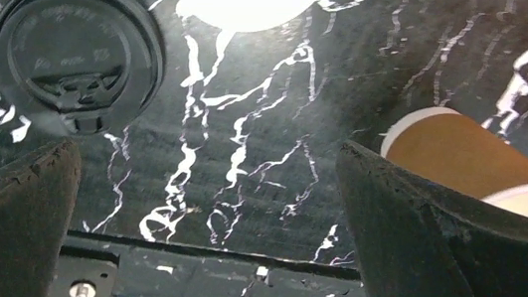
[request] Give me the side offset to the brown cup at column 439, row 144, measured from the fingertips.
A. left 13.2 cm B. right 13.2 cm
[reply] B. right 13.2 cm
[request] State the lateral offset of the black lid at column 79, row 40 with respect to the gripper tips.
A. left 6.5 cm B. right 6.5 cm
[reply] A. left 6.5 cm
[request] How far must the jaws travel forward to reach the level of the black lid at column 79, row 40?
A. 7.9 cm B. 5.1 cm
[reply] A. 7.9 cm
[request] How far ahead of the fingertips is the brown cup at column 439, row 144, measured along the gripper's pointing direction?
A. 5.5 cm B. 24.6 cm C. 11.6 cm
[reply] A. 5.5 cm
